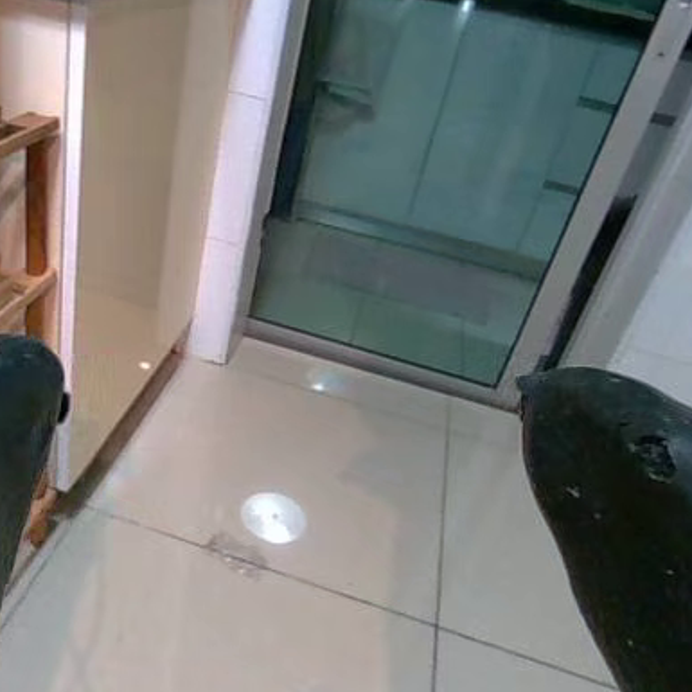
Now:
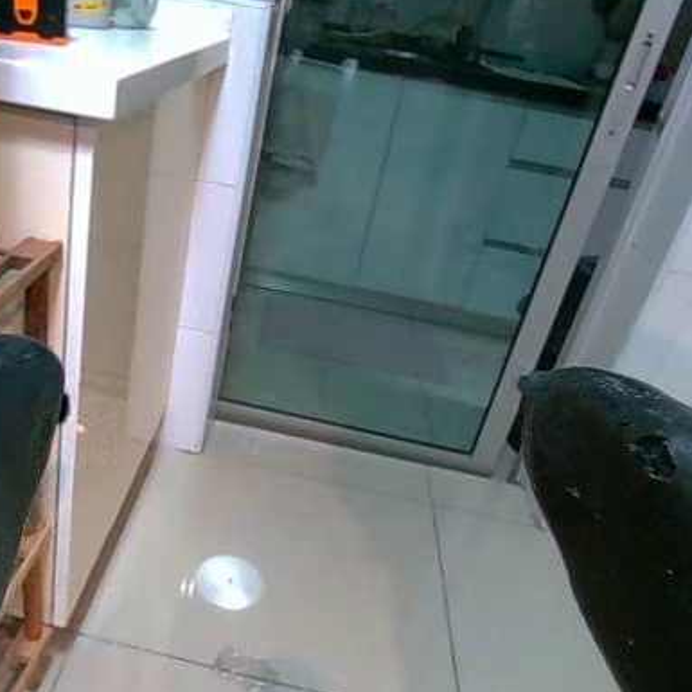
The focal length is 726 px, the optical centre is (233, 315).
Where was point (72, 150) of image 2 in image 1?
[67, 26]
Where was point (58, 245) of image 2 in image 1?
[55, 119]
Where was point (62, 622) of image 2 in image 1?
[65, 487]
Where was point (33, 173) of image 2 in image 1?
[34, 51]
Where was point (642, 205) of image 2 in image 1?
[688, 134]
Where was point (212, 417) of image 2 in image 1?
[240, 333]
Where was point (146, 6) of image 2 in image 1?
out of view
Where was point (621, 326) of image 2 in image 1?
[652, 259]
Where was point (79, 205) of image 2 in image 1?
[77, 84]
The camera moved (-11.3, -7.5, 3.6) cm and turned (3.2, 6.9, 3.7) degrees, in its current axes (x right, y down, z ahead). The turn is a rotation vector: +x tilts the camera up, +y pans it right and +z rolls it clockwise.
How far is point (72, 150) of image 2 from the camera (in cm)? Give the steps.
Same point in image 1: (67, 26)
Lens distortion: small
Corrected for the turn = (67, 26) rotated by (-3.2, -6.9, -3.7) degrees = (-41, 77)
Disparity in x = -41 − 72 = -113 px
Pixels from centre = -41 − 233 = -274 px
Depth = (focal length × move right − pixels from centre × move ahead) ÷ disparity = (726 × (-11.3) − (-274) × 3.6) ÷ (-113) = (-8203.8 − (-986.4)) ÷ (-113) = -7217.4 ÷ (-113) = 63.9 cm
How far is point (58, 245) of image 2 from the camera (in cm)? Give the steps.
Same point in image 1: (55, 119)
Lens distortion: small
Corrected for the turn = (55, 119) rotated by (-3.2, -6.9, -3.7) degrees = (-49, 170)
Disparity in x = -49 − 58 = -107 px
Pixels from centre = -49 − 233 = -282 px
Depth = (focal length × move right − pixels from centre × move ahead) ÷ disparity = (726 × (-11.3) − (-282) × 3.6) ÷ (-107) = (-8203.8 − (-1015.2)) ÷ (-107) = -7188.6 ÷ (-107) = 67.2 cm
